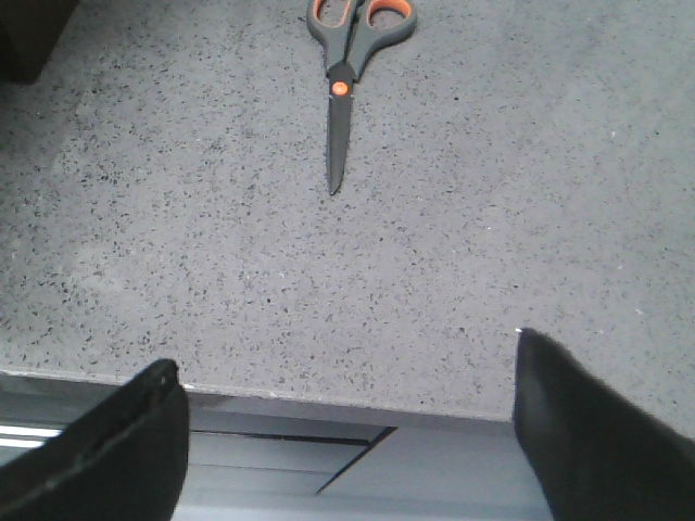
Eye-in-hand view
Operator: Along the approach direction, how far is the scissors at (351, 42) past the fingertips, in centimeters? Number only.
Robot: 30.7
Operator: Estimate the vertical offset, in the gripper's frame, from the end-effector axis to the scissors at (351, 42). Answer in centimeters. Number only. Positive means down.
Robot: -7.4
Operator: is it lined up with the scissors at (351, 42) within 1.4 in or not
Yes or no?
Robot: no
